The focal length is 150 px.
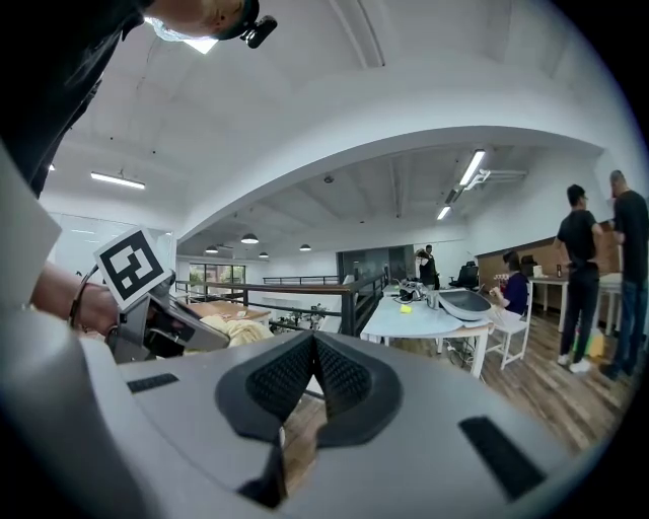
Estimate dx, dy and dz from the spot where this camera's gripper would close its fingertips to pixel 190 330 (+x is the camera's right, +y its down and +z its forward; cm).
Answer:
(-14.3, 3.2, 3.5)

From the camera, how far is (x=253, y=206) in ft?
14.874

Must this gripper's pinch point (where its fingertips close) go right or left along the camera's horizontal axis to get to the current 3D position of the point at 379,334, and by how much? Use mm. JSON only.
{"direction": "right", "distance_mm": 385}

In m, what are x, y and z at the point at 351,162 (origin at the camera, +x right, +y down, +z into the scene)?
(0.328, -0.923, 1.297)

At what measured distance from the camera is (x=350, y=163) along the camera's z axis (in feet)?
4.298

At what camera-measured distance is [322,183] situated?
3992 millimetres

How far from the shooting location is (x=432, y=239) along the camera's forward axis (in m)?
5.344

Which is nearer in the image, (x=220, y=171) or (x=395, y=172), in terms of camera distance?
(x=220, y=171)

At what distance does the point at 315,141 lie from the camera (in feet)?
4.353

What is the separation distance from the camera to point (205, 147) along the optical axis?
7.301ft

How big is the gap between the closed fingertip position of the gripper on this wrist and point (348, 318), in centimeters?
110.2

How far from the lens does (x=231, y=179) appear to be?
2.066 metres

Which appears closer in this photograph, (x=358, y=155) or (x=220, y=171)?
(x=358, y=155)

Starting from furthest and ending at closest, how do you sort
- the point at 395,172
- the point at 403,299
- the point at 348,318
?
the point at 395,172, the point at 403,299, the point at 348,318

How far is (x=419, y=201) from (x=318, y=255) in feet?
15.244

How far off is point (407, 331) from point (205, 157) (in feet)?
14.025

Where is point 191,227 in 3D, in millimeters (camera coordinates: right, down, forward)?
(-2793, -717, 2816)

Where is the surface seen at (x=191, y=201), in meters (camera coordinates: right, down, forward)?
(-3.157, -1.474, 3.080)

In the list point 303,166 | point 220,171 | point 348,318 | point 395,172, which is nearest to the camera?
point 348,318

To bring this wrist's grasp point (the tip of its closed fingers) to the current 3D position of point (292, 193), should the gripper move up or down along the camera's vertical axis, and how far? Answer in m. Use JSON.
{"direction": "up", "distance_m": 2.007}

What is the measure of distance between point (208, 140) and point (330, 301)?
22.533 feet

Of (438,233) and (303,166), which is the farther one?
(438,233)

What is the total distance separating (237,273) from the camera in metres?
6.993

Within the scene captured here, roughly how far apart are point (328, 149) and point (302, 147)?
0.342 m

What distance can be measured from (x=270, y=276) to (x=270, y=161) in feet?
22.445

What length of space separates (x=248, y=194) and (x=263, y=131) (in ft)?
3.555

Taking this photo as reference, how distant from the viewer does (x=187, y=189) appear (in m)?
3.299
